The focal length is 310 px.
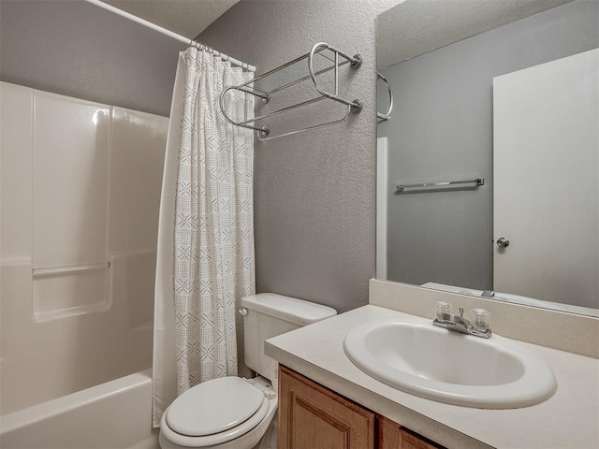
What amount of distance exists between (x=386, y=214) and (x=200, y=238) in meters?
0.84

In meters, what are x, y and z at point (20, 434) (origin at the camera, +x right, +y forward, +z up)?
(-0.91, 1.00, -0.69)

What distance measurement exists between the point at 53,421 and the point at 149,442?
0.40m

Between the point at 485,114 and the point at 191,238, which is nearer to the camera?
the point at 485,114

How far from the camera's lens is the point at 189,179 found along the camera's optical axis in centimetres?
141

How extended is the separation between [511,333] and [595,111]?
2.04 feet

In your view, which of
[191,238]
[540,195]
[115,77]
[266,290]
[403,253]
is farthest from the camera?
[115,77]

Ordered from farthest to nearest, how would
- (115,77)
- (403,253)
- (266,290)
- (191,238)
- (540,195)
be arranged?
(115,77), (266,290), (191,238), (403,253), (540,195)

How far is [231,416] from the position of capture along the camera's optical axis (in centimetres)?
109

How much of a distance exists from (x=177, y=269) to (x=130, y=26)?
1.77 m

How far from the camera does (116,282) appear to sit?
184 cm

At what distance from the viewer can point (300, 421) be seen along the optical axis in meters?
0.76

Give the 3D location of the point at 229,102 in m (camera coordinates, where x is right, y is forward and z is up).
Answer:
(-0.36, 1.58, 0.63)

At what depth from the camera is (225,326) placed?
147cm

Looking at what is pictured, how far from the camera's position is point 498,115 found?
36.8 inches

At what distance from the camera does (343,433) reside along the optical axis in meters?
0.67

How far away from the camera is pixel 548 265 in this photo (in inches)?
33.3

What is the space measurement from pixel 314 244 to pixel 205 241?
1.69ft

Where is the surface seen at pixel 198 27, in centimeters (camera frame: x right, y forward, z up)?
(-70, 214, 138)

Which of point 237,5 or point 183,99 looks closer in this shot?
point 183,99

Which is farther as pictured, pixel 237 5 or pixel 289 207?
pixel 237 5

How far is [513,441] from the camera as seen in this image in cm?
47

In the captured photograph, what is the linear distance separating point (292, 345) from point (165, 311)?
2.75 ft
